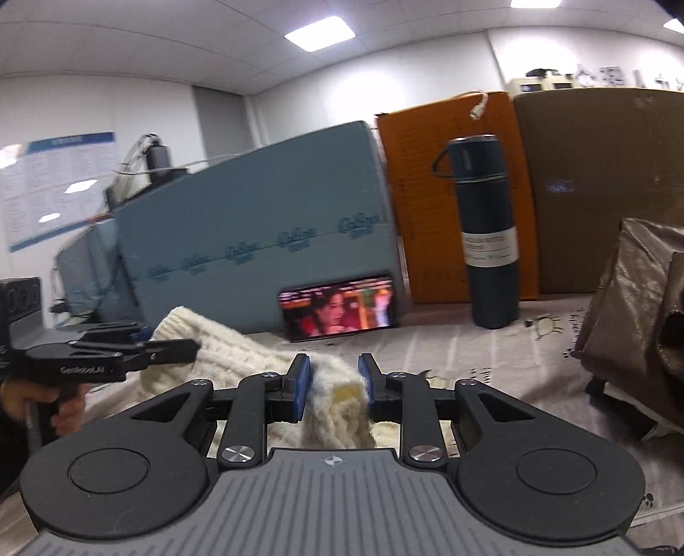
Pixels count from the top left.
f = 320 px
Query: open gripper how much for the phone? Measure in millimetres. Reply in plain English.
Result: It measures about 71 millimetres.
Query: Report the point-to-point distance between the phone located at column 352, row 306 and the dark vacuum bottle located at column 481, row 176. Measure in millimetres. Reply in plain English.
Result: The distance is about 235 millimetres.
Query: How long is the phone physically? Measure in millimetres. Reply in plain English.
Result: I make the phone about 159 millimetres.
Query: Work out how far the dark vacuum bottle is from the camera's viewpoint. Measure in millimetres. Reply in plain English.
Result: It's about 297 millimetres away.
